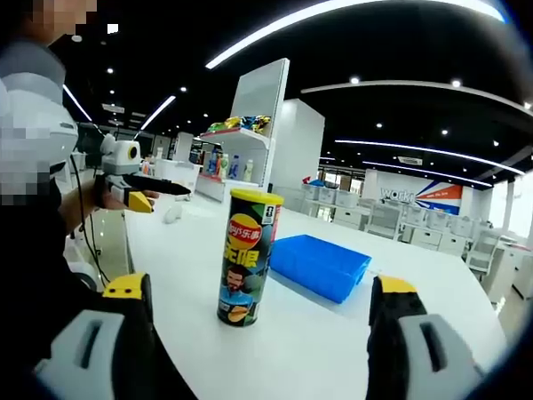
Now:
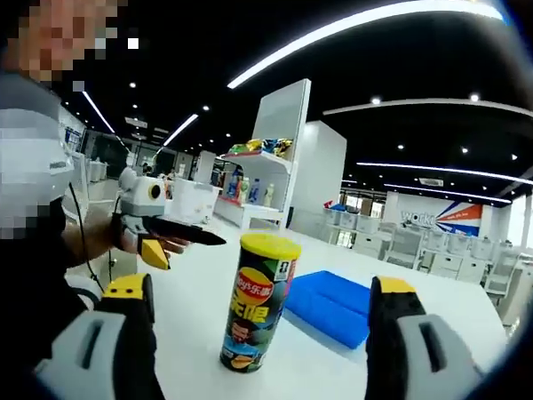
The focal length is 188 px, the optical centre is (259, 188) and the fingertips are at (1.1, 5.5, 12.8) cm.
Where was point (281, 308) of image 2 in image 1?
[269, 253]
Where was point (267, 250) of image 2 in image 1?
[254, 195]
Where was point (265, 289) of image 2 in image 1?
[254, 232]
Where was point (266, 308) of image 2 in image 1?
[256, 252]
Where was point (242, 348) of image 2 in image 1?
[238, 297]
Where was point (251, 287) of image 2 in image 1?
[242, 231]
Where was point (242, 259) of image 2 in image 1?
[233, 207]
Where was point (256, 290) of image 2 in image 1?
[246, 234]
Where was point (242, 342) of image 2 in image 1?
[237, 290]
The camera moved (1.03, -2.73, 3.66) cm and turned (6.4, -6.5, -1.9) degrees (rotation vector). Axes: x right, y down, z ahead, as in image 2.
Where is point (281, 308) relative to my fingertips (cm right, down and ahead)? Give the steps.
Same point in image 1: (269, 253)
Lens distortion: too large to triangulate
Estimated depth: about 18.1 cm
Right of the camera: about 2.5 cm
Down from the camera: about 13.6 cm
From the fingertips = (right, down, depth) - fingertips = (2.5, 13.6, 18.1) - (1.1, 5.5, 12.8) = (1.4, 8.1, 5.3) cm
Between the fingers? no
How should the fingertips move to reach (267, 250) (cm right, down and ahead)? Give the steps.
Same point in image 1: (254, 195)
Lens distortion: small
With the camera's turn undone = (254, 195) rotated by (-6.4, 6.5, 1.9) degrees = (275, 216)
Shift in y = 216 - 250 = -34 px
Pixels from centre = 216 - 188 = 28 px
Depth = (focal length * move down - pixels from centre * move ahead) / shift = (188 * (-2.73) - 28 * 3.66) / (-34) = (-513.24 - 102.48) / (-34) = -615.72 / (-34) = 18.1 cm
Right of the camera: about 0.8 cm
Down from the camera: about 6.2 cm
From the fingertips = (right, down, depth) - fingertips = (0.8, 6.2, 18.1) - (1.1, 5.5, 12.8) = (-0.3, 0.7, 5.3) cm
Between the fingers? no
